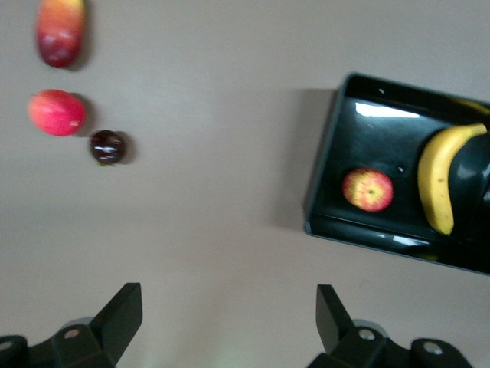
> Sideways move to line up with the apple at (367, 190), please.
right: 19.9 cm
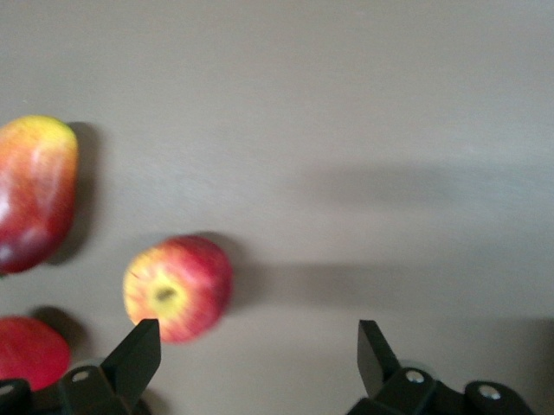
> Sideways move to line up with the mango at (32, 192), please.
left: 15.8 cm
